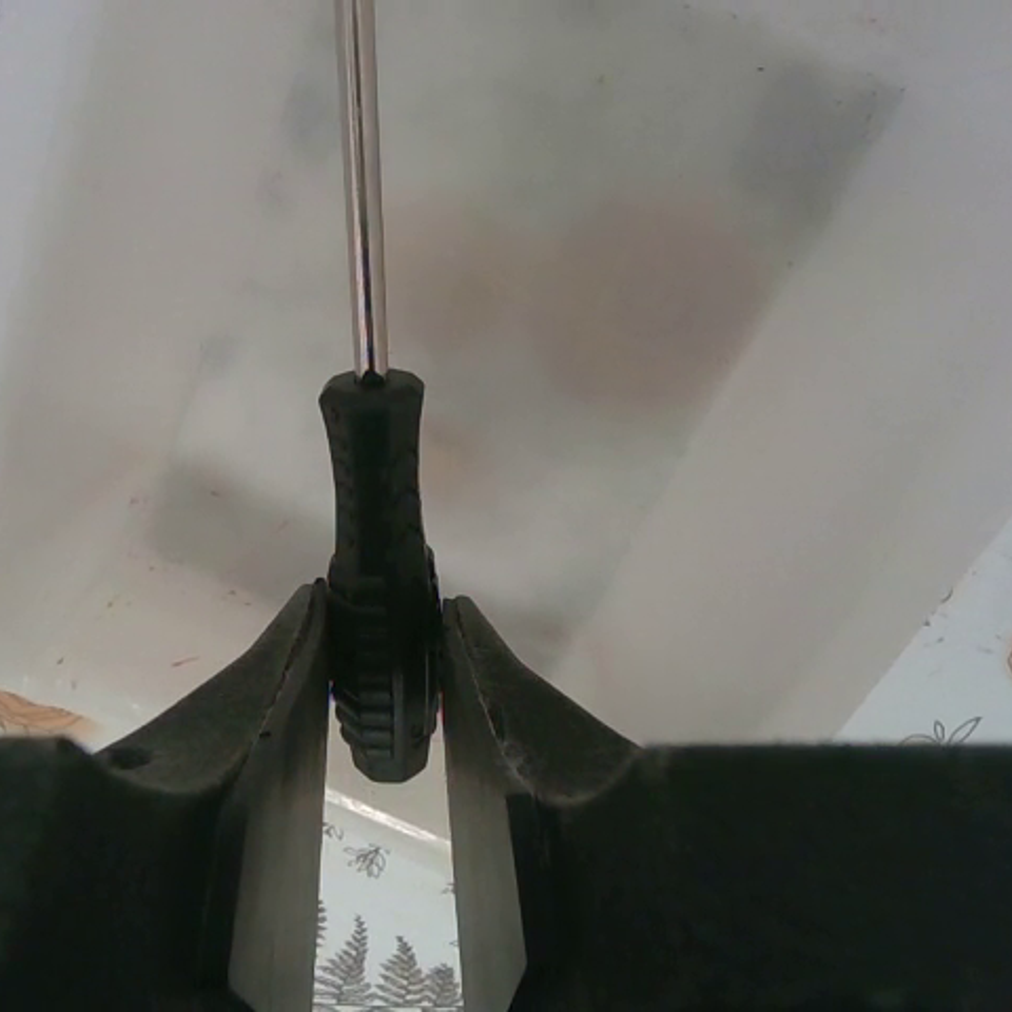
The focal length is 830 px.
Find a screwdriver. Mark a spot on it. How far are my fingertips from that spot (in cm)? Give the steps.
Where the fingertips would meet: pixel (388, 609), depth ~ 14.9 cm
Screwdriver: pixel (382, 570), depth ~ 13.2 cm
Forward = object depth - fingertip depth = 13.2 - 14.9 = -1.7 cm
Right of the fingertips ~ -0.1 cm
Down from the fingertips ~ -0.8 cm
Distance = sqrt(forward**2 + right**2 + down**2) = sqrt((-1.7)**2 + (-0.1)**2 + (-0.8)**2) = 1.9 cm
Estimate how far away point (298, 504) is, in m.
0.185
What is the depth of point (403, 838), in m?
0.216
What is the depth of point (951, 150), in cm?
14.4
